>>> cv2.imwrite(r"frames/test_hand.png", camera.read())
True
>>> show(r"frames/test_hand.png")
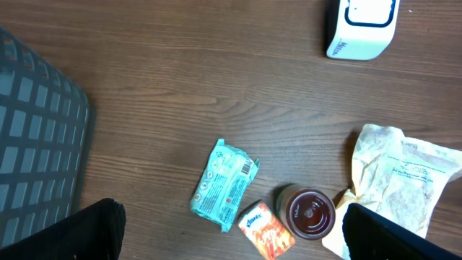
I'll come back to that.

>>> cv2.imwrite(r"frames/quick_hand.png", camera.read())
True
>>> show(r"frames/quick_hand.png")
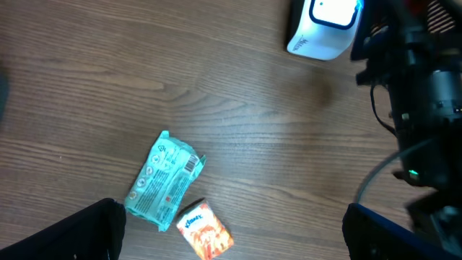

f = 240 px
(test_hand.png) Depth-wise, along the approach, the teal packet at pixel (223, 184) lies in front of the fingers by 21.6cm.
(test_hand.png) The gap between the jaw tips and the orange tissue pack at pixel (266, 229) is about 27.9cm.
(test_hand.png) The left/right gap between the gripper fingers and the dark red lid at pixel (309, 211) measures 9.9cm right.
